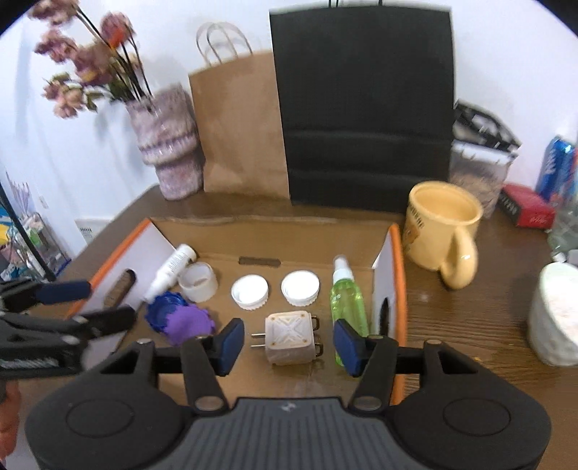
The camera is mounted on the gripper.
camera to point (310, 95) distance pls
1. 33.2 cm
2. 81.7 cm
3. 52.1 cm
4. 128.2 cm
Answer: 1
What's the depth to point (423, 167)?
1. 8.1 cm
2. 16.5 cm
3. 34.0 cm
Answer: 3
Camera-wise, point (213, 298) or point (111, 312), which is closer?
1. point (213, 298)
2. point (111, 312)
Answer: 2
What's the range from the camera to point (328, 286)?
1. 31.0 cm
2. 120.7 cm
3. 15.7 cm
4. 61.1 cm
Answer: 1
How far into the scene is point (102, 65), counting from the camera?
1. 111.3 cm
2. 220.9 cm
3. 56.1 cm
4. 28.3 cm
Answer: 4
Measure the straight-line distance from point (111, 312) to point (328, 286).
1. 5.7 cm
2. 23.1 cm
3. 14.5 cm
4. 9.1 cm
Answer: 2
does the camera sit more than 40 cm from point (338, 77)
1. Yes
2. No
Answer: 2
Distance of point (102, 65) relative to point (310, 95)?
1. 36.9 cm
2. 26.2 cm
Answer: 1
